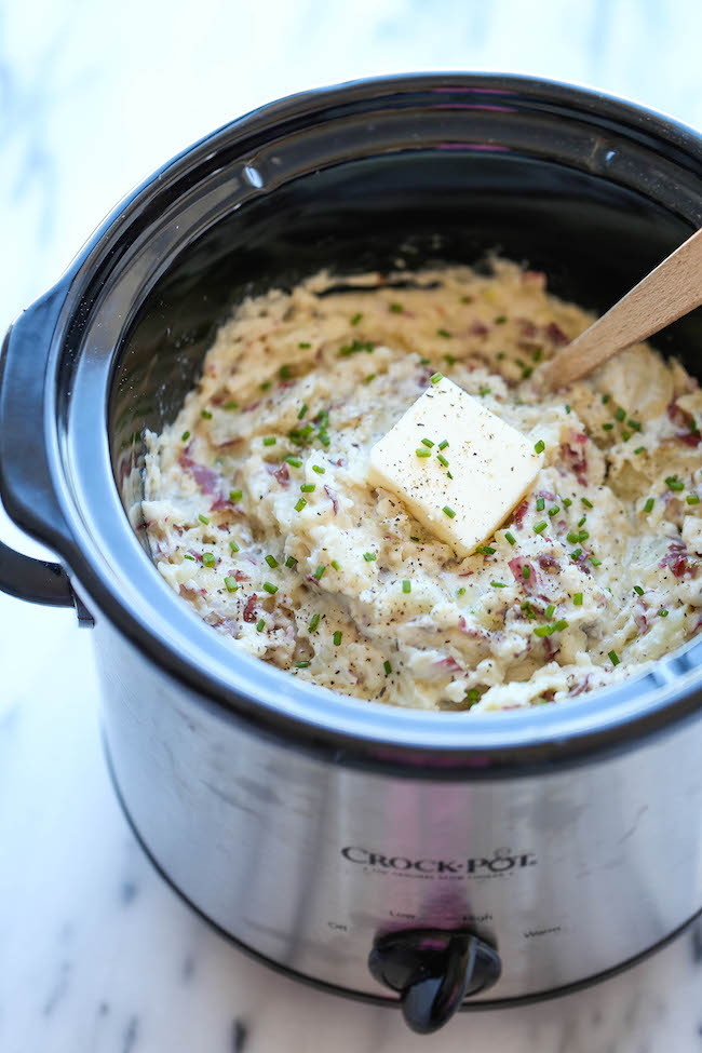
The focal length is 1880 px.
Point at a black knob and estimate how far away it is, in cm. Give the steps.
Location: (433, 972)
Endpoints: (373, 973), (500, 971)
Span in pixels = √((500 - 373)² + (973 - 971)²) = 127 px
Actual span ≈ 3.9 cm
Depth = focal length · actual span / span in pixels = 1880 · 3.9 / 127 = 57.7 cm
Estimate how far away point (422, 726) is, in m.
0.505
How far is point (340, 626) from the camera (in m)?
0.616
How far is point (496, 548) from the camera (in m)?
0.630
